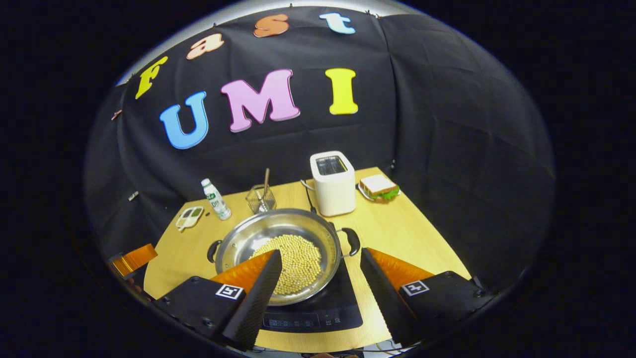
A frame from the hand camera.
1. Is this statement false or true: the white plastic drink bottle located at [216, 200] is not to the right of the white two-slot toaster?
true
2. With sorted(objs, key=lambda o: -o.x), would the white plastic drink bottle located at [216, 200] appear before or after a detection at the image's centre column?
after
